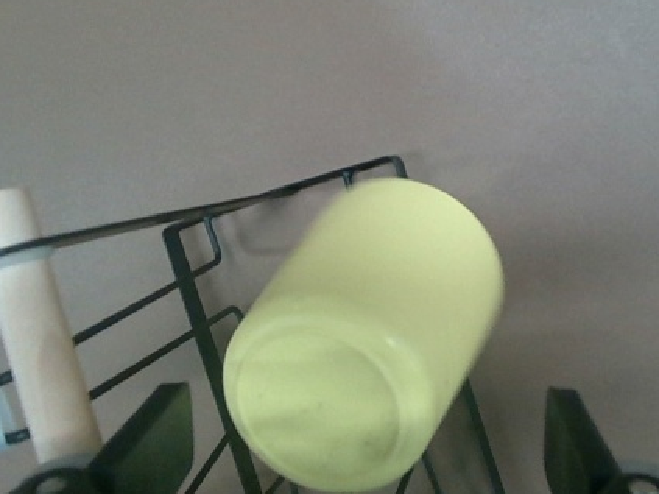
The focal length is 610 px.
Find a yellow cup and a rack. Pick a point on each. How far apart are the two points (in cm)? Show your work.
Yellow cup: pixel (352, 354), depth ~ 14.3 cm
Rack: pixel (259, 486), depth ~ 32.1 cm
Difference in the image plane ~ 14.1 cm
Depth difference = 32.1 - 14.3 = 17.8 cm
Straight-line distance = sqrt(difference in the image plane**2 + depth difference**2) = sqrt(14.1**2 + 17.8**2) = 22.7 cm
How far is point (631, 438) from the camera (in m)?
0.288
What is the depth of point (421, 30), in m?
0.295
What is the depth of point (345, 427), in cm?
14.8
